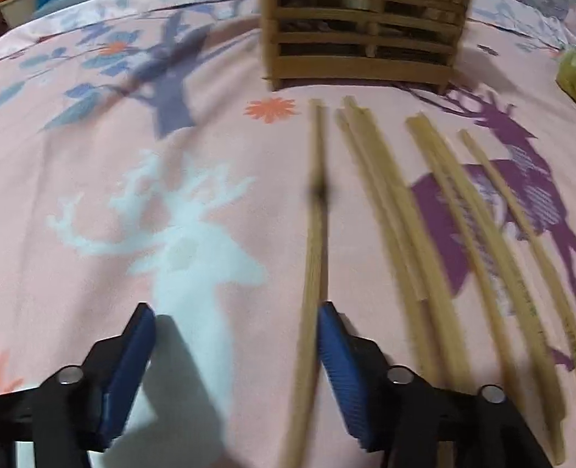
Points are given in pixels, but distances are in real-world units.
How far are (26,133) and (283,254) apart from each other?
19.7 centimetres

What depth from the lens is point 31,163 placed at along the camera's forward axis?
0.159 m

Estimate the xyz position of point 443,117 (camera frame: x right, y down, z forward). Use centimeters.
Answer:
(11.0, -7.8, 20.6)

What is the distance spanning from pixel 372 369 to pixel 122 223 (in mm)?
121

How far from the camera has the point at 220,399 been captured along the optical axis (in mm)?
106

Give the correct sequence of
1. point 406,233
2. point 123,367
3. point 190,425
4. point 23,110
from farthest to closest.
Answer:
point 23,110
point 406,233
point 190,425
point 123,367

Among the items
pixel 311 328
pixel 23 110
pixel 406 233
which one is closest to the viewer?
pixel 311 328

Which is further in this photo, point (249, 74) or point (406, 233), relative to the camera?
point (249, 74)

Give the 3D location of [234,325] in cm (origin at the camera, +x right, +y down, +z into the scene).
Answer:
(-1.9, 3.4, 12.2)

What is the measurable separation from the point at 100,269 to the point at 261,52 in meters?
0.202

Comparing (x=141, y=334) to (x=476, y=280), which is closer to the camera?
(x=141, y=334)

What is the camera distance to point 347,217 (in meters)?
0.153

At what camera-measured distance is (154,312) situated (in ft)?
0.383

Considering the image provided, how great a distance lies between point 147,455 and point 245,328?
6.0 centimetres

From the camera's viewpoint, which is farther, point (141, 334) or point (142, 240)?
point (142, 240)

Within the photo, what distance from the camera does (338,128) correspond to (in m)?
0.187

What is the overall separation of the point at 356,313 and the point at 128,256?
0.319 feet

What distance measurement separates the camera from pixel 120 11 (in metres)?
0.293

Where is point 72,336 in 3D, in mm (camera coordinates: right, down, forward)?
(-84, 43, 110)

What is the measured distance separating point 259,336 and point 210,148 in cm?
10.2

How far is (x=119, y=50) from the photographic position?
23.7 centimetres

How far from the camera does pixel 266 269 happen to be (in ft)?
0.445

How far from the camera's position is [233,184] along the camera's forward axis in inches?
6.24
